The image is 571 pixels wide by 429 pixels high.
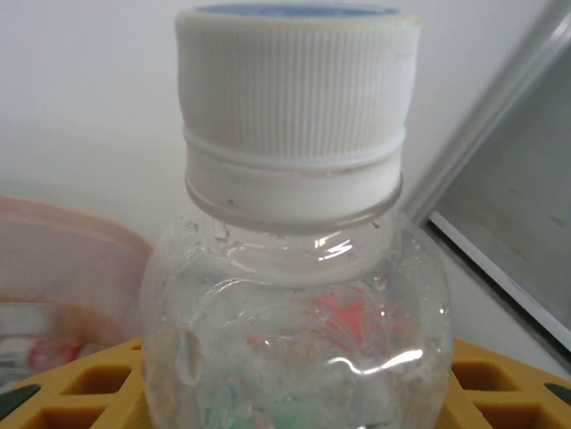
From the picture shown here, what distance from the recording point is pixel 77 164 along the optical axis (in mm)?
487

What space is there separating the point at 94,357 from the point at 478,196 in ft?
3.033

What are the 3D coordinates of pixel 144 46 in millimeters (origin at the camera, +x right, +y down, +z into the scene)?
(-168, -207, 429)

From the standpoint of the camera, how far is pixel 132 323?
312 mm

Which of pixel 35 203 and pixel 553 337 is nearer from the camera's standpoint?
pixel 35 203

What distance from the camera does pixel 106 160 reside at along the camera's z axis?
50.1 cm

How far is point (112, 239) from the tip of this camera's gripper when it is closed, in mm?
247

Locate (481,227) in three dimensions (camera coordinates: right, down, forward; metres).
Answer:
(0.476, 0.030, 0.832)

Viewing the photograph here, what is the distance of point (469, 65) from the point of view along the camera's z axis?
0.698m

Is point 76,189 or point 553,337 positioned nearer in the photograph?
point 76,189

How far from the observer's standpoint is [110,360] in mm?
73

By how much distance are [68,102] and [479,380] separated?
505 mm

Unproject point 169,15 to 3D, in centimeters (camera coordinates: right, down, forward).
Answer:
(-13.4, -23.9, 41.9)

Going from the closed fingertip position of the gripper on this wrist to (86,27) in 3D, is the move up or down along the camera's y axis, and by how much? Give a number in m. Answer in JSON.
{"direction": "up", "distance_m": 0.246}

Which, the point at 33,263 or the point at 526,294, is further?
the point at 526,294

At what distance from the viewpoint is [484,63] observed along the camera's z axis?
70.9 cm

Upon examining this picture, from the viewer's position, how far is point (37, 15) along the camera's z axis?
368 mm

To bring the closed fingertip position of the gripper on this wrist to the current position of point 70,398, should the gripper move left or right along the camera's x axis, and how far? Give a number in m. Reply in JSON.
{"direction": "left", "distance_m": 0.038}

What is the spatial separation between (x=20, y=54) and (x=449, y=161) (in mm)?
833

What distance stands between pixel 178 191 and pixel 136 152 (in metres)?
0.102

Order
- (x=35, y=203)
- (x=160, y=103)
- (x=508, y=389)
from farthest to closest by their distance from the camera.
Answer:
(x=160, y=103)
(x=35, y=203)
(x=508, y=389)

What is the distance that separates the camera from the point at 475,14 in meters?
0.620

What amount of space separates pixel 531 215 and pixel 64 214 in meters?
0.852

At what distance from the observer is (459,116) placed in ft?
2.595

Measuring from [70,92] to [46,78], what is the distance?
0.027 meters

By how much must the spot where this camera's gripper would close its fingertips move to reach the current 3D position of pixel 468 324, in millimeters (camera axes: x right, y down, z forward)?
(462, 238, 770)

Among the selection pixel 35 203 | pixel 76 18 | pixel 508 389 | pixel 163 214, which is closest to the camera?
pixel 508 389
